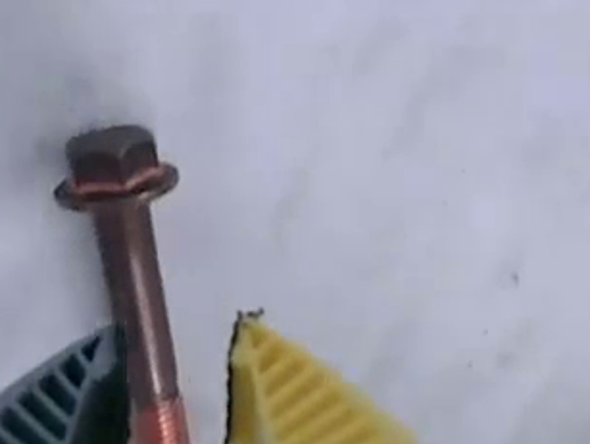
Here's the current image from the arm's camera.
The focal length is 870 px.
distance the surface at (218, 416) to the surface at (442, 141) (inches)	3
front-most of the surface at (296, 396), the surface at (523, 79)	surface at (296, 396)
excess range of the surface at (218, 416) relative to the surface at (85, 360) (inches)	2
the surface at (442, 141) distance to camera (inches)	6
the surface at (462, 439) distance to camera (inches)	7
distance the surface at (462, 439) to the surface at (85, 360) (inches)	4
camera range to the surface at (462, 258) (inches)	7
